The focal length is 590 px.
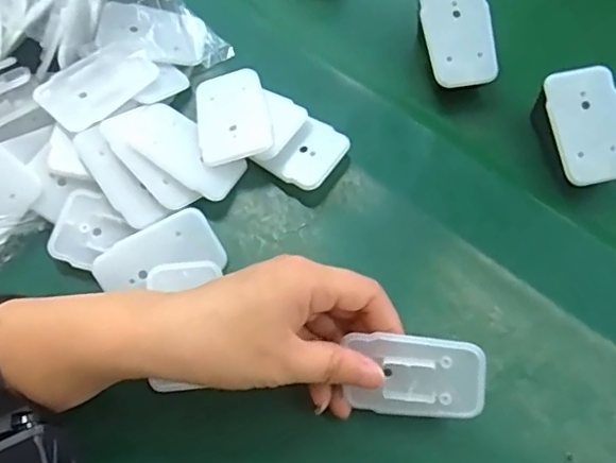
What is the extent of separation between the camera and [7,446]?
266 millimetres

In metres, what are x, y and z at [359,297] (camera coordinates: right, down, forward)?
(0.025, 0.032, 0.287)

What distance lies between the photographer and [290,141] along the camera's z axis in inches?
14.27

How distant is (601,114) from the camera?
35.5 centimetres

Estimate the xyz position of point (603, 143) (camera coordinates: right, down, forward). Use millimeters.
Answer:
(176, -52, 353)

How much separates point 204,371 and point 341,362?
0.216 feet

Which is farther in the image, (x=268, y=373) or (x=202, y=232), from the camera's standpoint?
(x=202, y=232)

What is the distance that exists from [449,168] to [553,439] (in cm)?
17.1

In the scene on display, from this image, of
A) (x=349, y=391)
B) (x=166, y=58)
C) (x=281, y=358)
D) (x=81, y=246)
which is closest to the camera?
(x=281, y=358)

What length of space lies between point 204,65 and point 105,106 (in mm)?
74

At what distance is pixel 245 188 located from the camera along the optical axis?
375 mm

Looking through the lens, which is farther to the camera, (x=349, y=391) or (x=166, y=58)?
(x=166, y=58)

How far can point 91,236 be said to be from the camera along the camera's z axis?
0.351m

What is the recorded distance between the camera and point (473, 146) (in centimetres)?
39.1

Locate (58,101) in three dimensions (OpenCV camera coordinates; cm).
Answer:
(-15.1, -7.9, 36.1)

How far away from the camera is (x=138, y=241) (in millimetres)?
342

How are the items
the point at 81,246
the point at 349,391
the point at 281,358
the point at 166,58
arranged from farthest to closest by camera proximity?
the point at 166,58 → the point at 81,246 → the point at 349,391 → the point at 281,358

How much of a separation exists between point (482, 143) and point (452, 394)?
174 mm

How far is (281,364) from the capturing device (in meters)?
0.273

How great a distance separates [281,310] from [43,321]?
11.1cm

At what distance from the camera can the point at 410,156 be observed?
15.30 inches

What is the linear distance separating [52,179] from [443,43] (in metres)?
0.256

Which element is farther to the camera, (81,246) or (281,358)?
(81,246)
